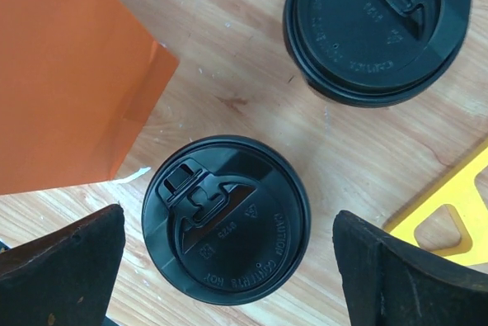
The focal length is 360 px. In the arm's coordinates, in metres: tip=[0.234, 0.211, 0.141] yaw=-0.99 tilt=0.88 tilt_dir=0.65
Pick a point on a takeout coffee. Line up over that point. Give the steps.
Takeout coffee: pixel (246, 252)
Where the gripper would land: (235, 207)
Error right in the picture ~ 0.005 m
Error up in the picture ~ -0.023 m
Picture right, in the arm's axes = (cos(yaw), sin(yaw)) = (cos(-0.99), sin(-0.99)) = (0.549, -0.836)
Picture up, in the arm's axes = (-sin(yaw), cos(yaw)) = (0.836, 0.549)
Move = error right * picture right + error up * picture up = 0.005 * (0.549, -0.836) + (-0.023) * (0.836, 0.549) = (-0.016, -0.017) m
New position = tip + move = (0.234, 0.211) + (-0.016, -0.017) = (0.218, 0.194) m
Length of the move = sqrt((-0.016)**2 + (-0.017)**2) = 0.023 m
Lined up before moving (within 0.02 m)? 0.023 >= 0.02, so no
